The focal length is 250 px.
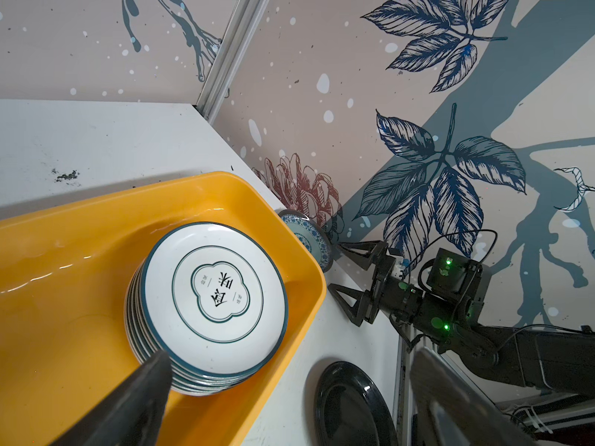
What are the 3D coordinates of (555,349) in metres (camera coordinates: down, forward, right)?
(0.126, 0.277, 0.272)

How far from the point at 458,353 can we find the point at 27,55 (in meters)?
0.69

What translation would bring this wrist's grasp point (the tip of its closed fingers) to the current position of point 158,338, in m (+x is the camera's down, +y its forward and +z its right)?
(0.048, 0.126, -0.122)

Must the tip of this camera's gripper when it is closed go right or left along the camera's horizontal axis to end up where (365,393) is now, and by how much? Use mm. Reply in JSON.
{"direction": "right", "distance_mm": 106}

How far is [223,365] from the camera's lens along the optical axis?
248 mm

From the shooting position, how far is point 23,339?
20.9cm

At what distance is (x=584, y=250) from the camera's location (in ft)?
1.43

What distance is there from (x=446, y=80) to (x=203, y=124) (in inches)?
19.59

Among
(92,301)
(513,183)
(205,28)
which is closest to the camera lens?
(92,301)

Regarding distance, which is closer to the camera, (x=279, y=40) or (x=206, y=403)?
(x=206, y=403)

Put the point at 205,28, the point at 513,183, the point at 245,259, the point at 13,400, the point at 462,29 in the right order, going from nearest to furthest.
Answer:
the point at 13,400 → the point at 245,259 → the point at 462,29 → the point at 513,183 → the point at 205,28

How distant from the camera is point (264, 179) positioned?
2.194 feet

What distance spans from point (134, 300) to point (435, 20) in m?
0.56

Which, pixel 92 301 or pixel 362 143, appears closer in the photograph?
pixel 92 301

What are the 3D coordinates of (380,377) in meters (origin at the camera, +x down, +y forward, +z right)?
(0.254, 0.452, 0.146)

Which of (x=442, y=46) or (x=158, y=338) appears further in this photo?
(x=442, y=46)

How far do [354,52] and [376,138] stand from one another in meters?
0.16

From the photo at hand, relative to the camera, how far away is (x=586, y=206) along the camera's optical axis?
413mm

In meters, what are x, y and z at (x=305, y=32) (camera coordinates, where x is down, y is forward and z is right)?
(-0.362, 0.502, 0.015)

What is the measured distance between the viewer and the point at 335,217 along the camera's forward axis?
24.31 inches

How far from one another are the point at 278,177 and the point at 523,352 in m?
0.53

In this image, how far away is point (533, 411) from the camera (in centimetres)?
57.1

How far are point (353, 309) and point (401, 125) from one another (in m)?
0.34

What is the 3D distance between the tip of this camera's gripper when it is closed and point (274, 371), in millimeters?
188

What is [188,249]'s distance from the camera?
305mm

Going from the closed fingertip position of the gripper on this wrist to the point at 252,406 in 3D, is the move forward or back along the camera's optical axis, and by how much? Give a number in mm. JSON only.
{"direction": "forward", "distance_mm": 130}

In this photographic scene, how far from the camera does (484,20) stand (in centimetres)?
38.5
